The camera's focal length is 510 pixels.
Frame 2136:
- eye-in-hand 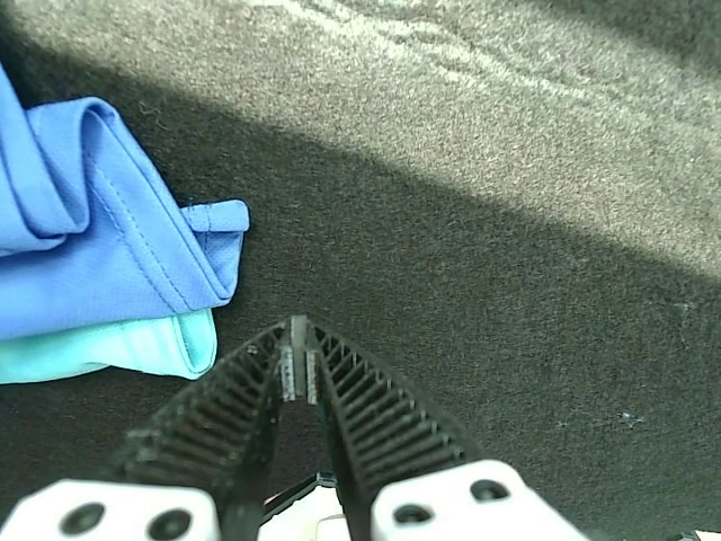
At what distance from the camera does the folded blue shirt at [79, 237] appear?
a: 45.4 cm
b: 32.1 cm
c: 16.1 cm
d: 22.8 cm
c
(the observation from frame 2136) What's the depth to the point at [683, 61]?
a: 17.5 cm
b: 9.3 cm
a
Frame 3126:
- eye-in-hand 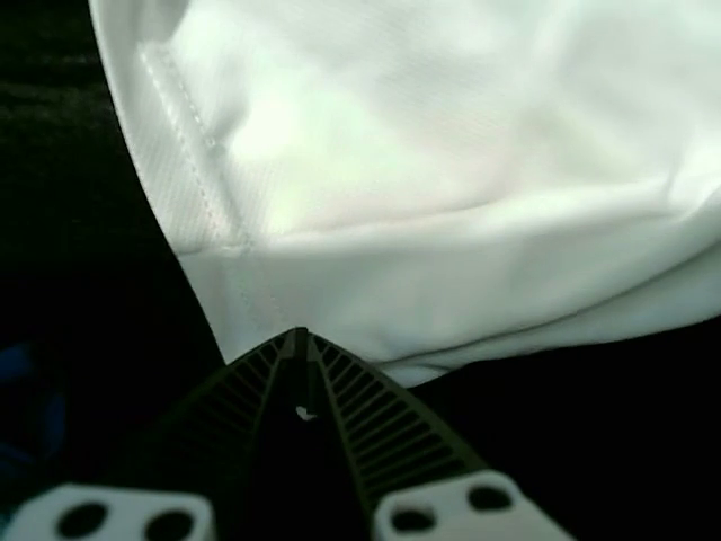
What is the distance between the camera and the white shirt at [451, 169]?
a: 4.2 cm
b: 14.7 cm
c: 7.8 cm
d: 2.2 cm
b
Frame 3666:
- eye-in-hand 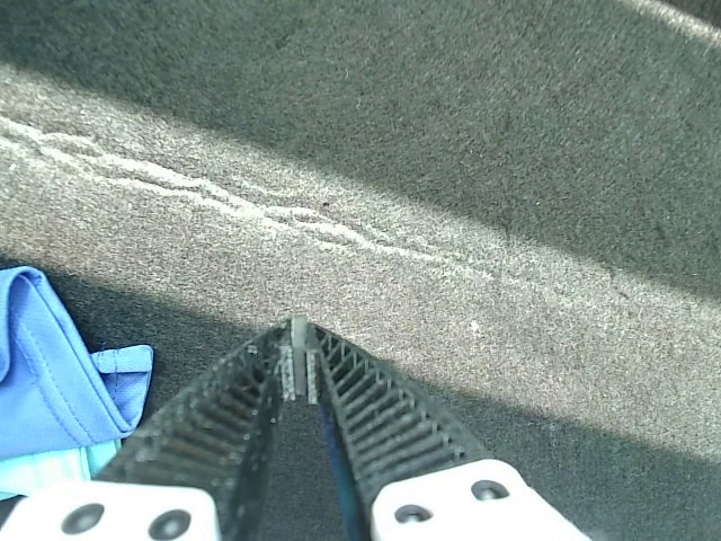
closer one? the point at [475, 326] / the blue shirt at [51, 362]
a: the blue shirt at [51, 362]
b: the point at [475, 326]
a
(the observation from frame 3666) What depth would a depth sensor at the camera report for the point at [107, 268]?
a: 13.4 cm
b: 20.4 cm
b
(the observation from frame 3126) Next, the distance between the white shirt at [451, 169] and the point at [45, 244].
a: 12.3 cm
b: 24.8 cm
a
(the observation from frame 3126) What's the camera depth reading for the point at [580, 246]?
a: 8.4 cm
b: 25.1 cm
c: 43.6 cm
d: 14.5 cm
d
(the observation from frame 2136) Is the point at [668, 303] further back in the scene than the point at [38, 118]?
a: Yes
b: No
a
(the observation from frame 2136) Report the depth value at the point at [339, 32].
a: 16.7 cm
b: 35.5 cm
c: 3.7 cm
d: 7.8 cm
a
